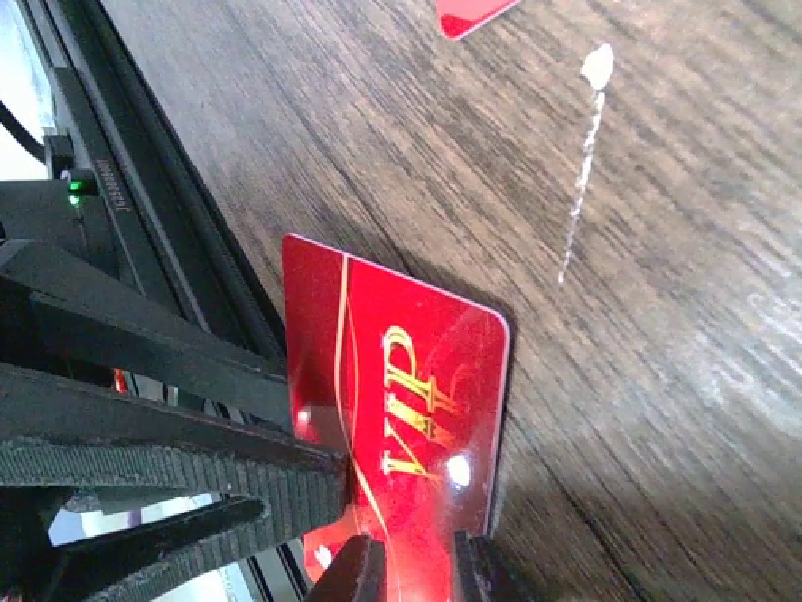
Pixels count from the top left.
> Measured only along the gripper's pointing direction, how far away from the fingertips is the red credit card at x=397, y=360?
Approximately 1.7 cm
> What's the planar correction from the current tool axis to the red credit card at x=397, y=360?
0.4 cm to the left; 2.8 cm up
